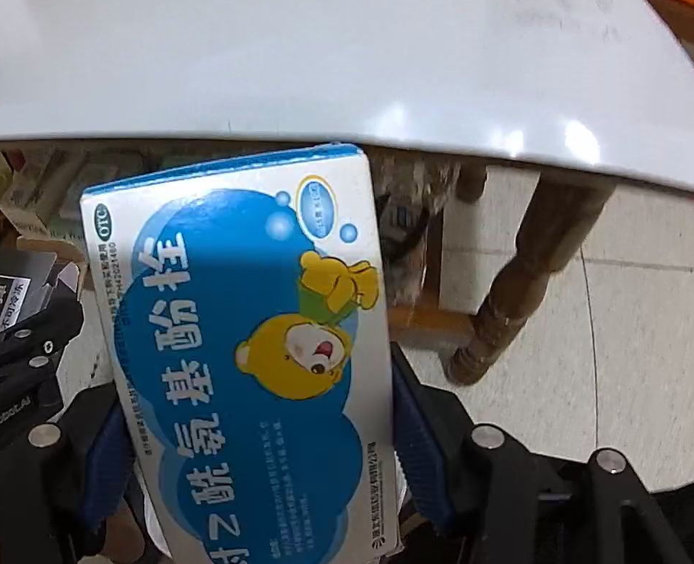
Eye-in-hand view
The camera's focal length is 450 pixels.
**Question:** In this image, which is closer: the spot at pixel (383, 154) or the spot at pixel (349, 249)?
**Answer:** The spot at pixel (349, 249).

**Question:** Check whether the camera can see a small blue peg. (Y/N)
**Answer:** N.

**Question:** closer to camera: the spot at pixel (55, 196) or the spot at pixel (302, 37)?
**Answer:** The spot at pixel (302, 37).

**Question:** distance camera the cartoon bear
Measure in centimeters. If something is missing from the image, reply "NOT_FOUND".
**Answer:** 8.6 cm.

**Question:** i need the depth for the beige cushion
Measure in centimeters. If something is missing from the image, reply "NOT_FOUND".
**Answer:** NOT_FOUND

